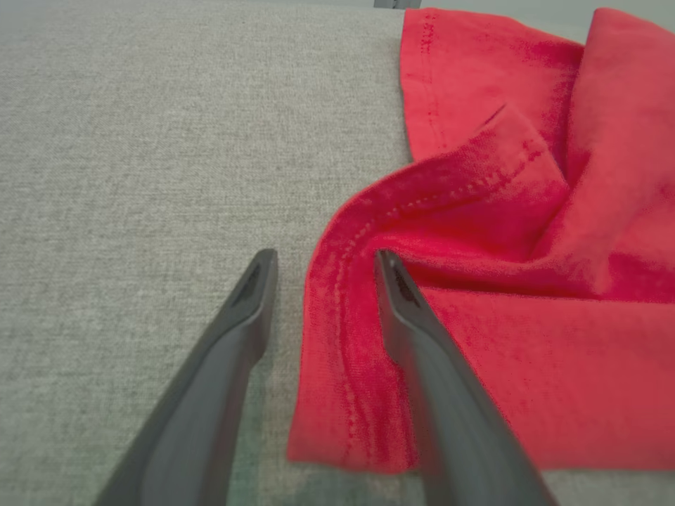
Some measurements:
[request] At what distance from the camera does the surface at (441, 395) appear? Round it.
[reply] 0.07 m
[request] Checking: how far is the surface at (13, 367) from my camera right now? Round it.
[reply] 0.09 m
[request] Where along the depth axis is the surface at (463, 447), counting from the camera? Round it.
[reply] 0.06 m
